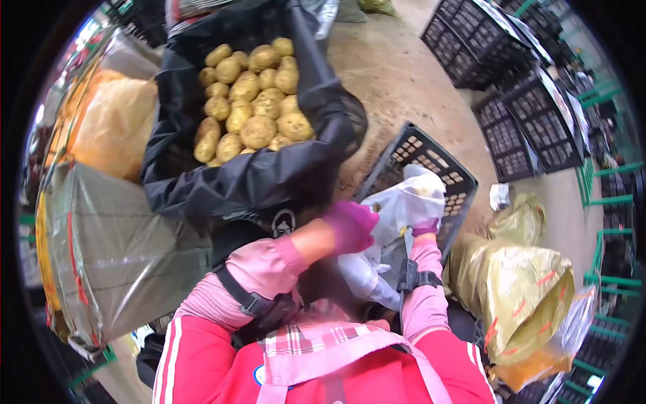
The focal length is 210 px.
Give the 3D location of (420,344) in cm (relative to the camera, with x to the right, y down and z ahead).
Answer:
(13.9, 20.1, 26.0)

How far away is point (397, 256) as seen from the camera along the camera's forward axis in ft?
2.605

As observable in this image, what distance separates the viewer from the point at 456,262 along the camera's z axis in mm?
717

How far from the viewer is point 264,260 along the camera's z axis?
0.255 meters

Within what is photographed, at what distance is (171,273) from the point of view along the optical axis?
0.323 metres

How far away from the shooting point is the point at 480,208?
2.826ft

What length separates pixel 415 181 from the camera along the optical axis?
0.505 m

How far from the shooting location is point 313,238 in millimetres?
276

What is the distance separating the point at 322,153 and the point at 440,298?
0.352 metres

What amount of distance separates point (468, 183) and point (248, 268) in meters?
0.686

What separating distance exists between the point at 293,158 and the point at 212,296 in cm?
21.4

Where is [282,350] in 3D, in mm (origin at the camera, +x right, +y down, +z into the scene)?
(-66, 175, 228)

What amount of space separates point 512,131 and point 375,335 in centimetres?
111.4

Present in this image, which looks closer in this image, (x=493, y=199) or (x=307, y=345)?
(x=307, y=345)

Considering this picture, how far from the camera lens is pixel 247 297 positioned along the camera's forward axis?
248 millimetres

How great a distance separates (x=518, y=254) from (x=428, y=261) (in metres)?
0.342

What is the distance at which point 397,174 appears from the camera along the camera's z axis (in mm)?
820

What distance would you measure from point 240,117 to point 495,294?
0.820 metres

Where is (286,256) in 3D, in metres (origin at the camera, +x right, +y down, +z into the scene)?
(-0.060, 0.050, 0.263)
